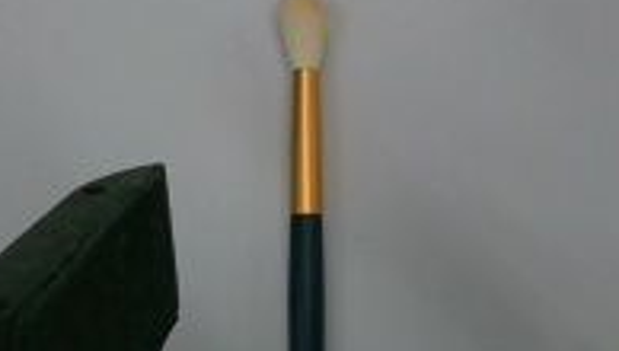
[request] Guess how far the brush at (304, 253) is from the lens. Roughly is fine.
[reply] About 16 cm from the camera.
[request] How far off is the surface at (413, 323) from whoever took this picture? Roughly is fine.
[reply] It's roughly 16 cm from the lens.
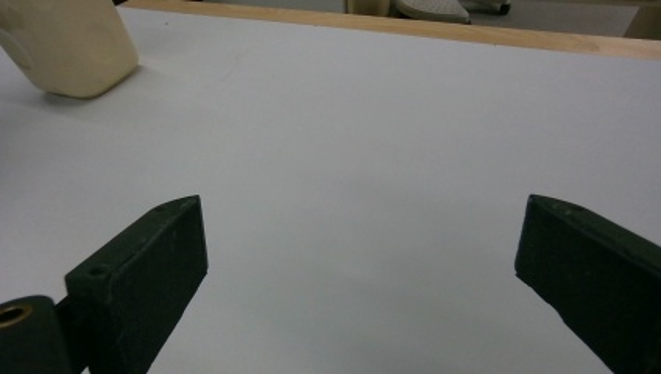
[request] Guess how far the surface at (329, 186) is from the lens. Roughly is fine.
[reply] About 22 cm from the camera.
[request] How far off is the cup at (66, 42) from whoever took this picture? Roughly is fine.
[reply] It's roughly 28 cm from the lens.
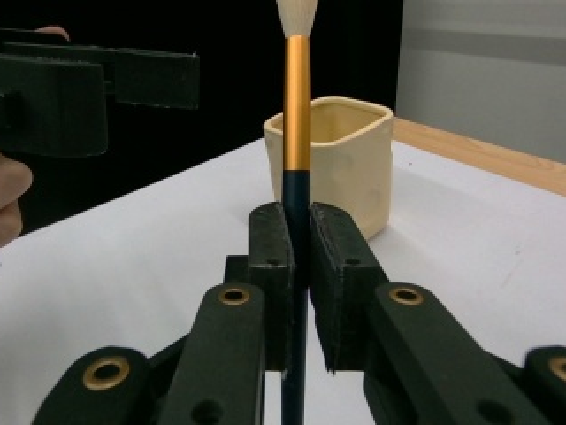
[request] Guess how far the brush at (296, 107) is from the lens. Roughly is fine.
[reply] About 9 cm from the camera.
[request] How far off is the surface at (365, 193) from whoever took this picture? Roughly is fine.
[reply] It's roughly 30 cm from the lens.
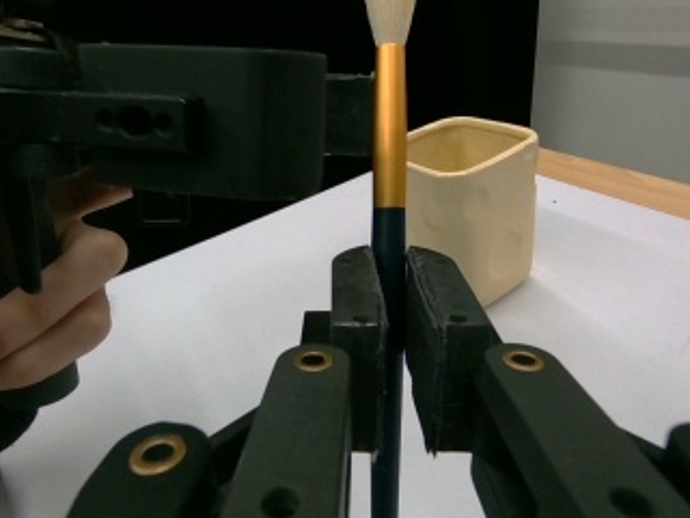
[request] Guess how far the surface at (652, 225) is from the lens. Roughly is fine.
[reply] About 37 cm from the camera.
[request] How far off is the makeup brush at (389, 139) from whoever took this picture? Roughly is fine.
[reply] It's roughly 9 cm from the lens.
